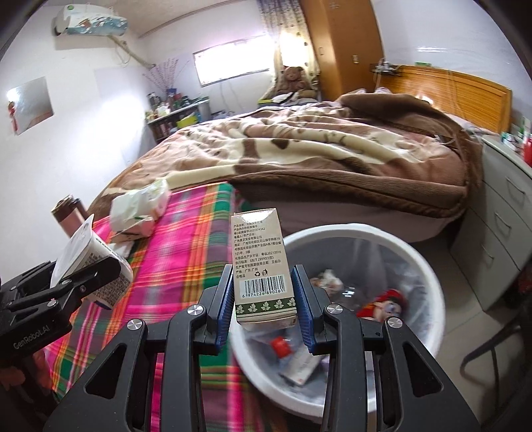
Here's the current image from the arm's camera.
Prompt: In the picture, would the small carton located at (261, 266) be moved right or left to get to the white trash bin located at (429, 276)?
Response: Right.

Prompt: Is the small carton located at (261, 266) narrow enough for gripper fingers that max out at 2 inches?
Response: Yes.

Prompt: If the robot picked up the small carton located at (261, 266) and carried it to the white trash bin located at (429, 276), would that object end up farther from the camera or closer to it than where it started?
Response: Farther.

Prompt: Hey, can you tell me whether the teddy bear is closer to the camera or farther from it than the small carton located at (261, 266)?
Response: Farther.

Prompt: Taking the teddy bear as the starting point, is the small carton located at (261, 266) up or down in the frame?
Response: Down.

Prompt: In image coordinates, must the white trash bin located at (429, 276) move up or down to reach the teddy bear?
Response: Up.

